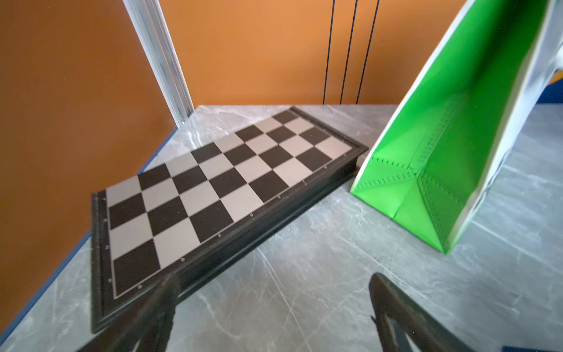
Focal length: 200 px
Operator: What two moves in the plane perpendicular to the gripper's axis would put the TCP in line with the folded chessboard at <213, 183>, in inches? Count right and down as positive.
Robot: [-2.9, 1.2]
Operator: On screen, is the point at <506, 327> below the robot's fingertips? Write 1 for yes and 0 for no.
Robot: 1
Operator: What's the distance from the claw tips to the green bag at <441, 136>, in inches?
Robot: 7.5
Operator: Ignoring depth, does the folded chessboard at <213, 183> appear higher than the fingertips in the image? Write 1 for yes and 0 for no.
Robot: 1
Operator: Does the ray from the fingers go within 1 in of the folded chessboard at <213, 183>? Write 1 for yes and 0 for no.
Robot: 0
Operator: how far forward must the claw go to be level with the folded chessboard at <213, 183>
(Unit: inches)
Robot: 5.7
